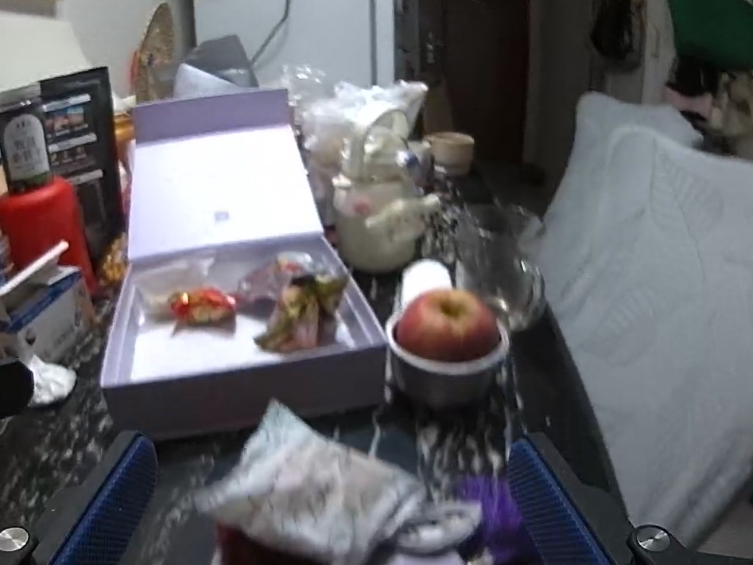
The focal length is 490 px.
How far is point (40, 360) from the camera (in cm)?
41.1
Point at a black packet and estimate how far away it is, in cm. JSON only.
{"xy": [81, 129], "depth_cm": 53.9}
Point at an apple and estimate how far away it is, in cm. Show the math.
Position in the image: (448, 320)
Endpoints: (394, 325), (498, 325)
Size in pixels = 498 - 394 = 104 px
Physical size ~ 7.9 cm
Distance from the camera = focal length * physical size / size in pixels = 490 * 7.9 / 104 = 37.2 cm
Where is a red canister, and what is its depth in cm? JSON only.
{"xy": [41, 224], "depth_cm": 45.6}
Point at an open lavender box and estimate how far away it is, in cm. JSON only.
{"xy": [232, 383], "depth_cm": 34.9}
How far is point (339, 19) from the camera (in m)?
1.051
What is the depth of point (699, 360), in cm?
36.4
